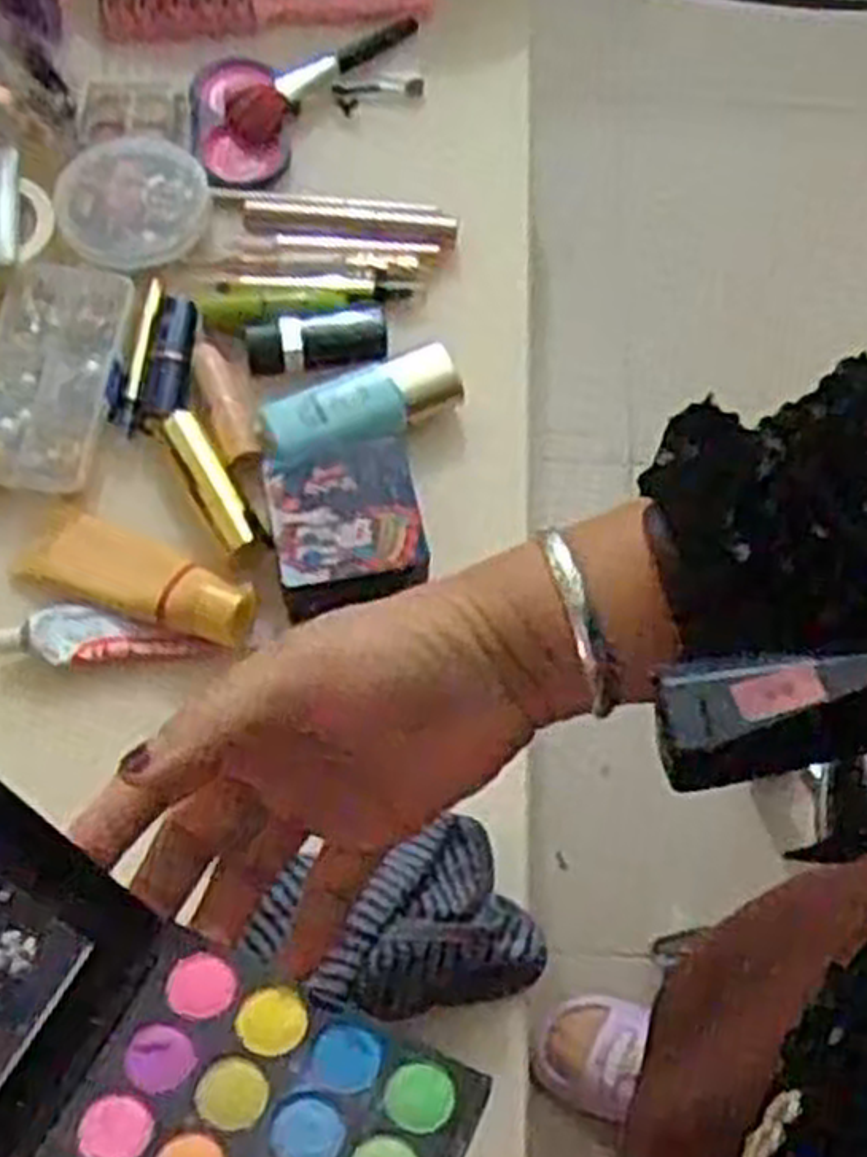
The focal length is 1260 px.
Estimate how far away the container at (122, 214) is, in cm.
67.1
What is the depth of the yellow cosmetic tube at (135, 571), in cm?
58.7
